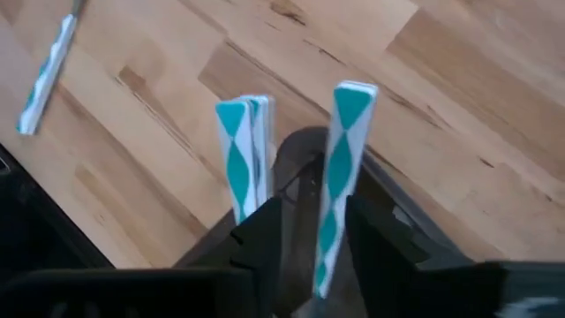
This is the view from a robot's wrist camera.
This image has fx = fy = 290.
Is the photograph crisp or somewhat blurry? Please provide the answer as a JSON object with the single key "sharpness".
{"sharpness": "somewhat blurry"}
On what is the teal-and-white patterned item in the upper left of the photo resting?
On a wooden surface
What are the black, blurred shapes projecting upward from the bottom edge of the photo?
They are the fingers of the gripper.
From the tips of the fingers, how far is it to the teal-patterned handle at (335, 177), in meters?
0.016
